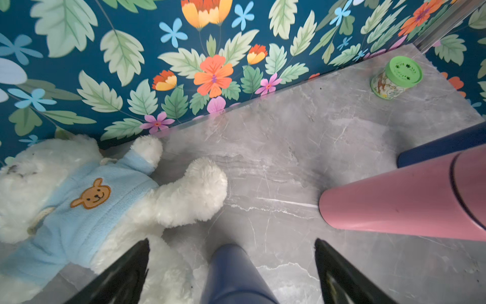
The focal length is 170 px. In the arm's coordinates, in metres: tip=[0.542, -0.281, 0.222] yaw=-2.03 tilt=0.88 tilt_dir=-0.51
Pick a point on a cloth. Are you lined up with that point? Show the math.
Cloth: pixel (98, 192)
Where the gripper would land if lowered vertically: (228, 237)
Gap right in the image ≈ -0.163 m
Gap up in the image ≈ 0.051 m
Image right, in the arm's axes = (cos(yaw), sin(yaw)) = (cos(-2.03), sin(-2.03)) = (-0.443, -0.896)
Image up, in the arm's axes = (-sin(yaw), cos(yaw)) = (0.896, -0.443)
Move = gap right × image right + gap up × image up = -0.163 × (-0.443, -0.896) + 0.051 × (0.896, -0.443) = (0.118, 0.123) m
Target = tip + move = (0.542, -0.281) + (0.118, 0.123) = (0.660, -0.158) m
Length of the move = √(0.118² + 0.123²) = 0.170 m
Lined up (within 0.02 m)? 0.170 ≥ 0.02, so no
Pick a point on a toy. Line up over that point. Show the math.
Toy: pixel (90, 207)
Where the gripper would land if lowered vertically: (228, 237)
Gap right in the image ≈ -0.163 m
Gap up in the image ≈ 0.033 m
Image right, in the arm's axes = (cos(yaw), sin(yaw)) = (cos(-2.03), sin(-2.03)) = (-0.443, -0.896)
Image up, in the arm's axes = (-sin(yaw), cos(yaw)) = (0.896, -0.443)
Move = gap right × image right + gap up × image up = -0.163 × (-0.443, -0.896) + 0.033 × (0.896, -0.443) = (0.102, 0.131) m
Target = tip + move = (0.542, -0.281) + (0.102, 0.131) = (0.644, -0.150) m
Length of the move = √(0.102² + 0.131²) = 0.166 m
Lined up before the move (within 0.02 m)? 0.166 ≥ 0.02, so no
